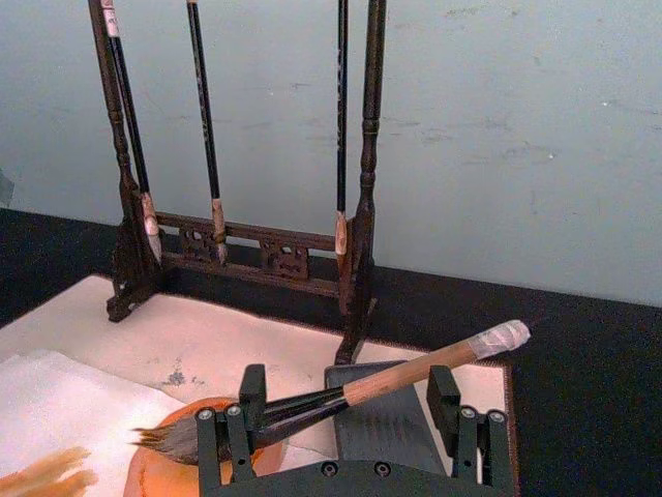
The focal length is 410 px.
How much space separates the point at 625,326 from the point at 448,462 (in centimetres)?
26.2

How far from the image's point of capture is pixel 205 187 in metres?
0.584

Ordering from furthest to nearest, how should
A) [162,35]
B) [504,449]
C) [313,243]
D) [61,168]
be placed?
[61,168]
[162,35]
[313,243]
[504,449]

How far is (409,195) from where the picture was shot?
0.486 meters

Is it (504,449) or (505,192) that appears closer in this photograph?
(504,449)

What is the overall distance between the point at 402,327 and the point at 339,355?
3.81 inches

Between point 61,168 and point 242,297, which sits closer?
point 242,297

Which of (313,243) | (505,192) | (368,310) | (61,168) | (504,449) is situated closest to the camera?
(504,449)

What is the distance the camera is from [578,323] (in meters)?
0.413

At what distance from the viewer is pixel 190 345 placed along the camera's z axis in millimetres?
394

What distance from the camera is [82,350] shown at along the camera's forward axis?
0.390m

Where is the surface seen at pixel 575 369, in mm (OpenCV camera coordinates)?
(217, 105, 355)

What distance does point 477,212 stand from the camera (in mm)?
466

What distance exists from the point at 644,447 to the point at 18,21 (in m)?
0.856

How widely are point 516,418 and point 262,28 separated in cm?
46.5

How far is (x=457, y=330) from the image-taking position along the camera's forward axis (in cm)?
40.8

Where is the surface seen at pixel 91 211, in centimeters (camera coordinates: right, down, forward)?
(-40.5, -6.4, 69.1)

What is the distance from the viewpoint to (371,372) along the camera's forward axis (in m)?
0.287

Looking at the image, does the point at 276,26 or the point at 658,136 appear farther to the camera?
the point at 276,26

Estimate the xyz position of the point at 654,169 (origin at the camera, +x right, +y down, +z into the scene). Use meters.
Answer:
(0.314, -0.077, 0.389)

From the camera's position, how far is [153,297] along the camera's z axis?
1.539 ft

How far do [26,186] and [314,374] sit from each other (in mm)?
679

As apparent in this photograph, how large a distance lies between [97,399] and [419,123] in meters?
0.406
